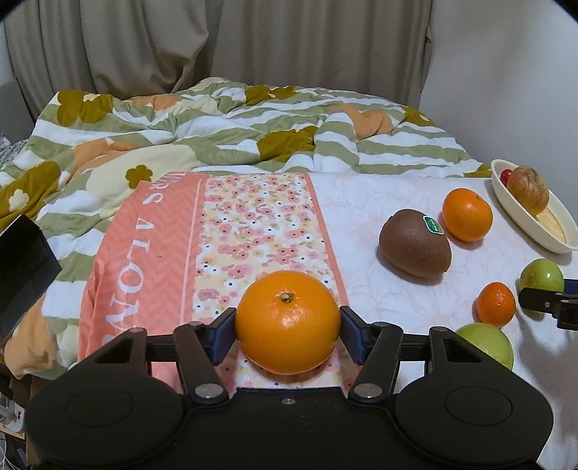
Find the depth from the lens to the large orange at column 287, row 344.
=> Approx. 0.120 metres
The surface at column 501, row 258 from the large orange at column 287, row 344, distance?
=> Approx. 0.259 metres
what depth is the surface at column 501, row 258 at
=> Approx. 0.228 metres
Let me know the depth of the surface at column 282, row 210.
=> Approx. 0.247 metres
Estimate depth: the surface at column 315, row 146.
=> Approx. 0.609 metres
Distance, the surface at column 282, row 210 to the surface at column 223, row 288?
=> Approx. 0.095 metres
